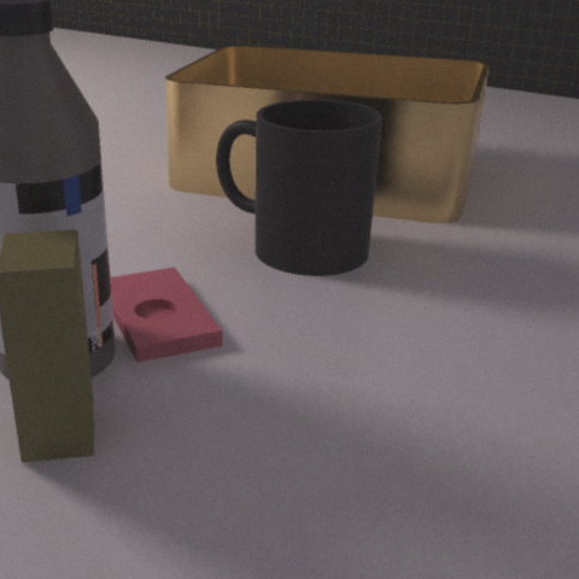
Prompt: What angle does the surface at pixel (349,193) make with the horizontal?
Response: 89 degrees

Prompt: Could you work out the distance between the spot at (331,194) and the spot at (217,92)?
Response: 17 cm

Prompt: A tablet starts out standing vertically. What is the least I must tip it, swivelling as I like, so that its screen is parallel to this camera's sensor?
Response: 27 degrees

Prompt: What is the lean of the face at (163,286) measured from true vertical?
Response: 90 degrees

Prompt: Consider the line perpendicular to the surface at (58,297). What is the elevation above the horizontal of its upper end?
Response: 0 degrees

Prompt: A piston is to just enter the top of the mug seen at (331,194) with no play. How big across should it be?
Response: 7 cm

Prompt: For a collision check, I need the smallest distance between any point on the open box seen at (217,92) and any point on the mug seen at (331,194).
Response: 4 cm

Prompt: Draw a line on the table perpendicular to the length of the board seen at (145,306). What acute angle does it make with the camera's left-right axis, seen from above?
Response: 26 degrees

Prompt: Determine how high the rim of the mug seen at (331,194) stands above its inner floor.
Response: 9 cm

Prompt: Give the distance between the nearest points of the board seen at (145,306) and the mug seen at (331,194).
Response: 6 cm

